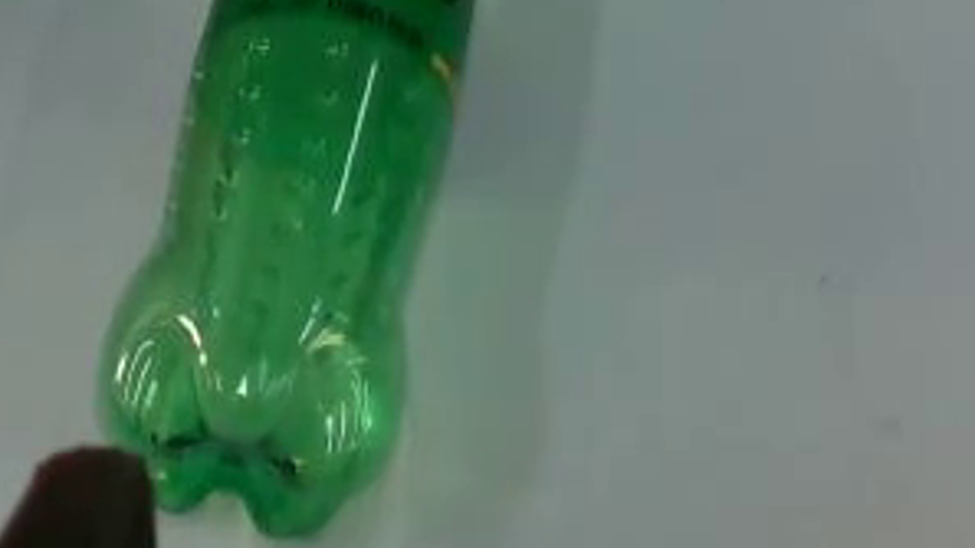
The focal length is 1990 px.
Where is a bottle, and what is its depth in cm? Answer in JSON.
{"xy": [254, 349], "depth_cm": 40.1}
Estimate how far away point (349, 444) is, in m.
0.403
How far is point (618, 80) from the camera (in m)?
0.497
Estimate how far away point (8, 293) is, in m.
0.464
